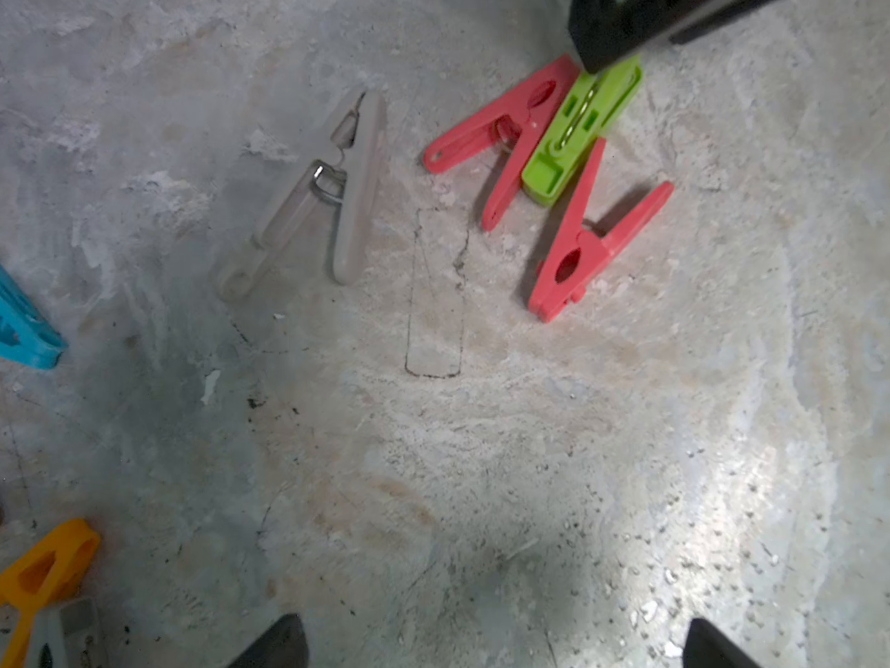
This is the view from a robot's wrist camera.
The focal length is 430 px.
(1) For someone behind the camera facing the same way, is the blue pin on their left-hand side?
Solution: yes
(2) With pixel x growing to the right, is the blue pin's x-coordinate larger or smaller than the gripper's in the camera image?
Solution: smaller
